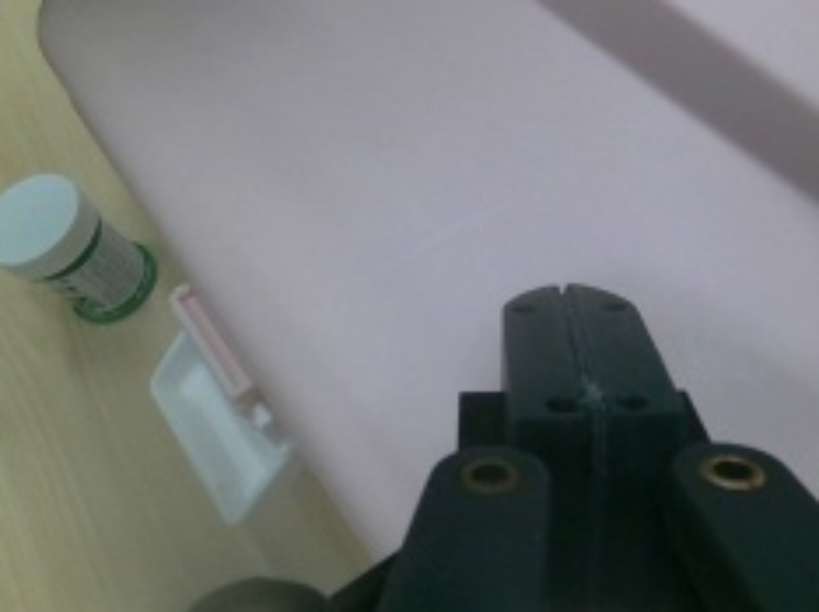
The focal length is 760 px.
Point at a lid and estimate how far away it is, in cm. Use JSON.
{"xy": [40, 222], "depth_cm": 28.2}
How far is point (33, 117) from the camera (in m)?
0.390
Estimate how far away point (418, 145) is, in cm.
13.0
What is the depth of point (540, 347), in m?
0.086
